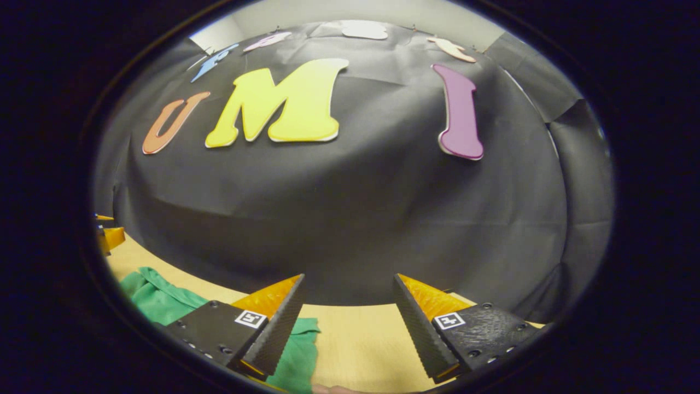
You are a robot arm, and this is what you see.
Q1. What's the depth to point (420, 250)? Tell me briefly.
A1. 31.7 centimeters, roughly.

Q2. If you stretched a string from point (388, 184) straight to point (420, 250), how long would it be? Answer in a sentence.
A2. My estimate is 16.0 centimeters.

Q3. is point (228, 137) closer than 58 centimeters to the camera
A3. yep

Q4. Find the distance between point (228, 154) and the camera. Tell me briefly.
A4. 29.2 centimeters or so.

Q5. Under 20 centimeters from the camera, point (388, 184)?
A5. nope

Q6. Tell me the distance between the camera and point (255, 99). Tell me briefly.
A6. Maybe 30.8 centimeters.

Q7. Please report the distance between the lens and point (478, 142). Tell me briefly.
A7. About 30.7 centimeters from the camera.

